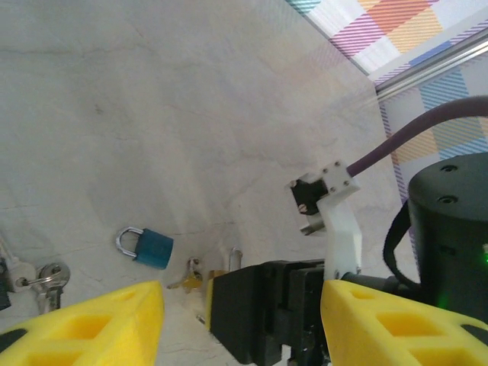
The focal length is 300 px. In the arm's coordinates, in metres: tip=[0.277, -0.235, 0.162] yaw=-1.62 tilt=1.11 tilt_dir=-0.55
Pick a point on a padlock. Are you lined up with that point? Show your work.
Padlock: pixel (153, 249)
Spot straight below the gripper: (81, 313)
Offset right in the picture ≈ 0.037 m
Offset up in the picture ≈ 0.043 m
Picture right, in the arm's axes = (cos(yaw), sin(yaw)) = (cos(-1.62), sin(-1.62)) = (-0.049, -0.999)
Picture up, in the arm's axes = (-sin(yaw), cos(yaw)) = (0.999, -0.049)
Move = offset right · picture right + offset up · picture up = 0.037 · (-0.049, -0.999) + 0.043 · (0.999, -0.049) = (0.041, -0.039) m
New position = tip + move = (0.277, -0.235) + (0.041, -0.039) = (0.318, -0.274) m
Length of the move = √(0.041² + (-0.039)²) = 0.057 m
Lined up (within 0.02 m)? 0.057 ≥ 0.02, so no
